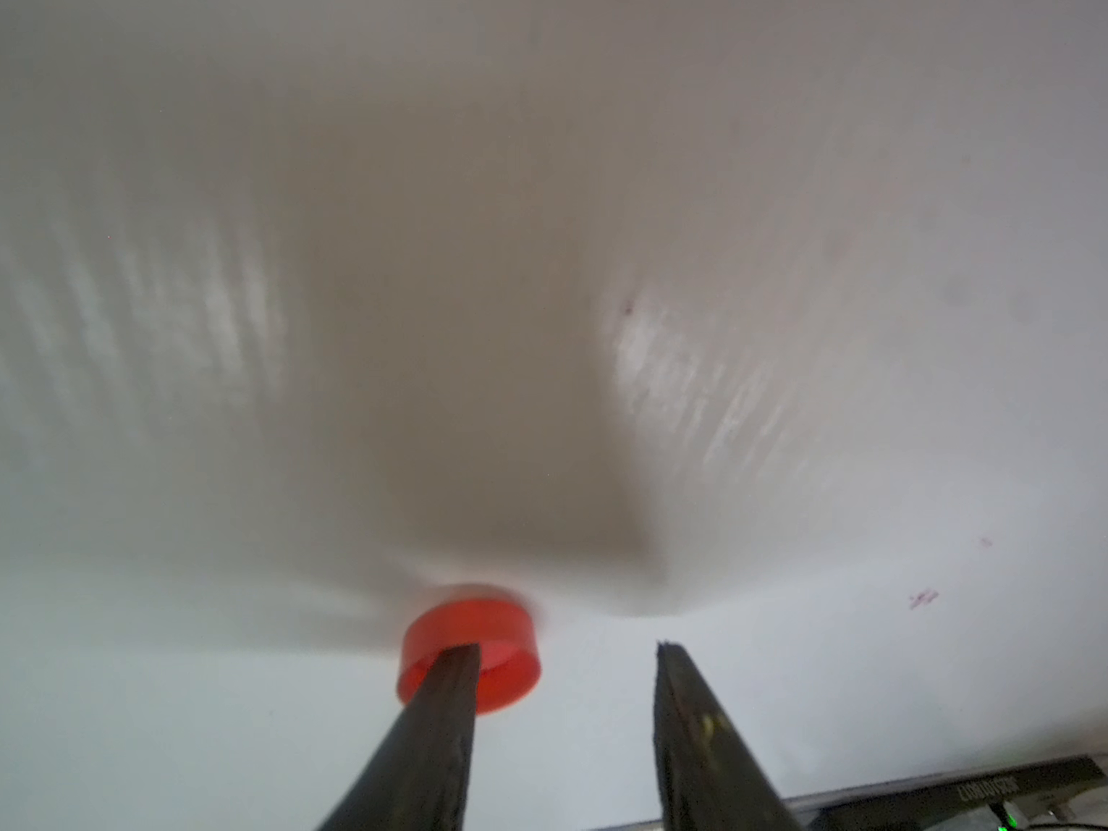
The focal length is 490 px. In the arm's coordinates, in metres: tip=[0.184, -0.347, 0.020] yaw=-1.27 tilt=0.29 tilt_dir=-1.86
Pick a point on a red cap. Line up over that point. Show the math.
Red cap: at (475, 620)
Going straight down, the gripper lands at: (555, 637)
Error right in the image ~ -0.015 m
Error up in the image ~ 0.017 m
Image right, in the arm's axes = (cos(yaw), sin(yaw)) = (cos(-1.27), sin(-1.27)) = (0.296, -0.955)
Image up, in the arm's axes = (-sin(yaw), cos(yaw)) = (0.955, 0.296)
Move = error right * image right + error up * image up = -0.015 * (0.296, -0.955) + 0.017 * (0.955, 0.296) = (0.012, 0.019) m
New position = tip + move = (0.184, -0.347) + (0.012, 0.019) = (0.196, -0.328) m
Distance to move = sqrt(0.012**2 + 0.019**2) = 0.022 m
Already lined up (within 0.02 m)? 0.022 >= 0.02, so no
